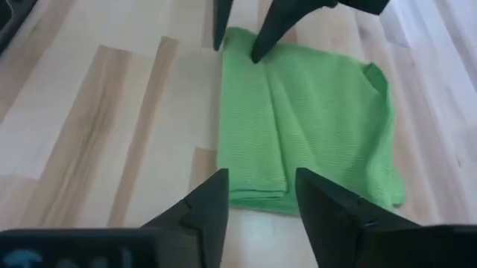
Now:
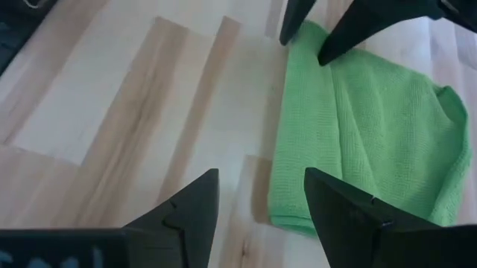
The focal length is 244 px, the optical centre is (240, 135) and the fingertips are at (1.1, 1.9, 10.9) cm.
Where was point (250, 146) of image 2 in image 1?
[198, 140]
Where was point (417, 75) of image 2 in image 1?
[342, 57]
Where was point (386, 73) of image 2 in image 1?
[314, 59]
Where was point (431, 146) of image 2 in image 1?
[363, 114]
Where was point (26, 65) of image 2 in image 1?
out of view
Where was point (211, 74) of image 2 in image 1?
[155, 86]
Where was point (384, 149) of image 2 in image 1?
[320, 123]
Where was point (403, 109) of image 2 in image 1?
[334, 87]
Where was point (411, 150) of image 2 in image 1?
[345, 120]
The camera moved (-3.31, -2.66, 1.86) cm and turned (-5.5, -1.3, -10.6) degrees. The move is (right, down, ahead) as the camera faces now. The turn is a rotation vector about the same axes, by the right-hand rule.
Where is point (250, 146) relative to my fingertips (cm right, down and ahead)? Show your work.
Same point in image 1: (198, 140)
Lens distortion: small
With the camera's turn undone = (198, 140) rotated by (5.5, 1.3, 10.6) degrees = (205, 109)
Disparity in x = 205 − 250 = -45 px
Pixels from centre = 205 − 240 = -35 px
Depth = (focal length × move right − pixels from centre × move ahead) / disparity = (244 × (-3.31) − (-35) × 1.86) / (-45) = (-807.64 − (-65.1)) / (-45) = -742.54 / (-45) = 16.5 cm
Right of the camera = (x − centre x) × depth / focal length = (250 − 240) × 16.5 / 244 = 0.7 cm
Down from the camera = (y − centre y) × depth / focal length = (146 − 135) × 16.5 / 244 = 0.7 cm
From the fingertips = (right, down, depth) − fingertips = (0.7, 0.7, 16.5) − (1.1, 1.9, 10.9) = (-0.4, -1.2, 5.6) cm
If I closed now, would that point be between the fingertips? no
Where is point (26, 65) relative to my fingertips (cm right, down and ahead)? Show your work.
Same point in image 1: out of view, so can't triangulate
Depth ≈ 13.7 cm
Right of the camera ≈ -12.2 cm
Down from the camera ≈ -4.0 cm
From the fingertips = (right, down, depth) − fingertips = (-12.2, -4.0, 13.7) − (1.1, 1.9, 10.9) = (-13.3, -5.9, 2.8) cm
If I closed now, would that point be between the fingertips? no
